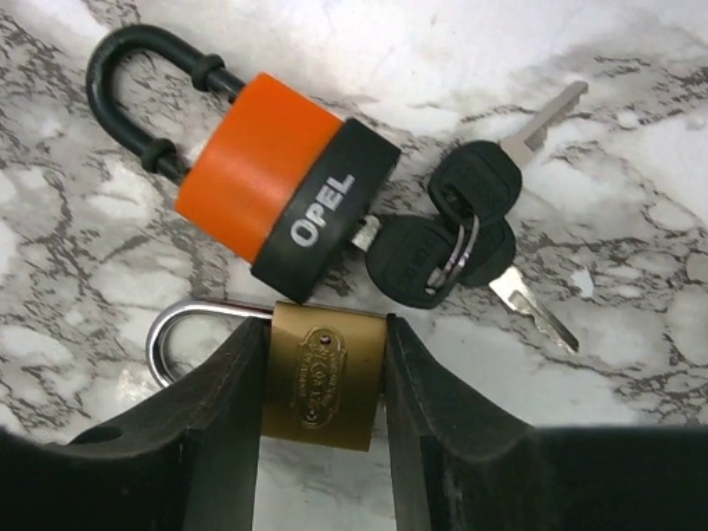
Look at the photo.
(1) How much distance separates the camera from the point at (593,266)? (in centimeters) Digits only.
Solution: 15.5
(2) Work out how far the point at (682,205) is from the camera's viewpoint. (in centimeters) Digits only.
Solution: 15.4
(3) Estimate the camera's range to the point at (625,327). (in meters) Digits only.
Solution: 0.156
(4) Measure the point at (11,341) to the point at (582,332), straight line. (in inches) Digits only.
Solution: 6.4
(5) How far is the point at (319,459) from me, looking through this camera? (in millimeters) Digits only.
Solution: 158
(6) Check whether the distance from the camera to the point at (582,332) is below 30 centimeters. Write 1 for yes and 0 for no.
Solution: 1
